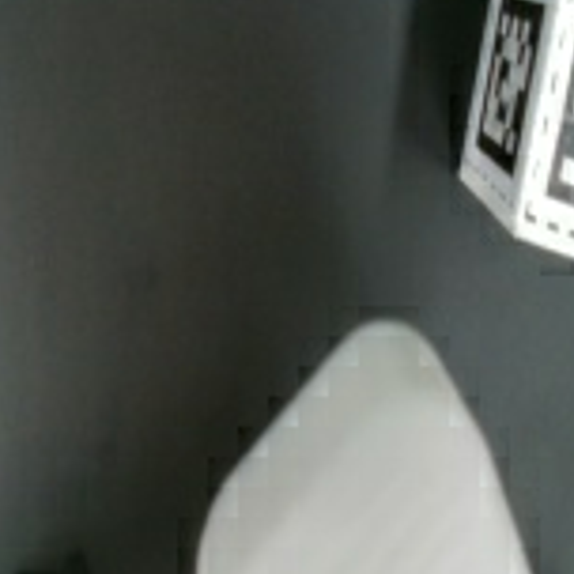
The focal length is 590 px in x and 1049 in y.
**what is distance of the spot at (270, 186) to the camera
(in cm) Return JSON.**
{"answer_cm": 14.4}

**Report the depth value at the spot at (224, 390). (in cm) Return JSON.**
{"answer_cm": 15.2}

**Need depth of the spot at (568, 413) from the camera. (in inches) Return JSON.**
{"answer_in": 6.4}

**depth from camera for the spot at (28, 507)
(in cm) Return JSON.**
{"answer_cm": 15.3}

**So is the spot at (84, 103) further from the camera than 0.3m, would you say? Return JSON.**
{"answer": false}

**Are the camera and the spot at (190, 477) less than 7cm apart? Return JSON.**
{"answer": false}

